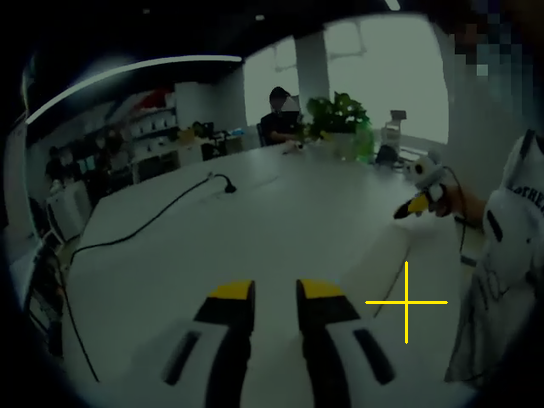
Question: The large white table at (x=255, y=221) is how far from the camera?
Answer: Along the camera's viewing axis, the large white table at (x=255, y=221) is 362 mm out.

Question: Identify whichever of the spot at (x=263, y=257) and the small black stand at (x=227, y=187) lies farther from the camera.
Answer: Measured from the camera, the farther of the spot at (x=263, y=257) and the small black stand at (x=227, y=187) is the small black stand at (x=227, y=187).

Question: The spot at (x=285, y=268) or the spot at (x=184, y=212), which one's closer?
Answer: Weighing the spot at (x=184, y=212) against the spot at (x=285, y=268) for camera distance, the nearer is the spot at (x=285, y=268).

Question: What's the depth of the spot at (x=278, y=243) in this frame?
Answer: From the lens, the spot at (x=278, y=243) is about 294 mm away.

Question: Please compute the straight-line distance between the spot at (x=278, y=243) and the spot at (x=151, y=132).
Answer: Straight-line distance, the spot at (x=278, y=243) to the spot at (x=151, y=132): 4858 mm.

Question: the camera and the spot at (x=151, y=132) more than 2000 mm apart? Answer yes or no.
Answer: Yes.

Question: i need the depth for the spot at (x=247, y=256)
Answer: The distance between the lens and the spot at (x=247, y=256) is 269 mm.

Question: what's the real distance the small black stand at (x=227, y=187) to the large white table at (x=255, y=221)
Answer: The segment joining the small black stand at (x=227, y=187) and the large white table at (x=255, y=221) has a length of 193 mm.

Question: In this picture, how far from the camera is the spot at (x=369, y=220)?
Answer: The depth of the spot at (x=369, y=220) is 336 mm.

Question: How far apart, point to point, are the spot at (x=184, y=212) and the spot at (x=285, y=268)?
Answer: As the crow flies, the spot at (x=184, y=212) to the spot at (x=285, y=268) is 308 mm.

